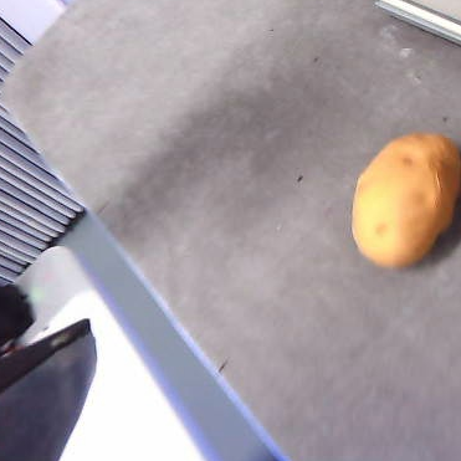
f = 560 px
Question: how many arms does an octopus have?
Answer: Eight

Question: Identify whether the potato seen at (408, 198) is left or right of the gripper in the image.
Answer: right

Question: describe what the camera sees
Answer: A single potato lies on a grey surface with a few dark specks, with a ridged grey panel and part of a dark and white object along the left side.

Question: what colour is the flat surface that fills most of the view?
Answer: It's grey.

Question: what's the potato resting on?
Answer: A grey, speckled flat surface

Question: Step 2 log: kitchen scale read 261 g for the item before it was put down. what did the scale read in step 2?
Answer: 261 g

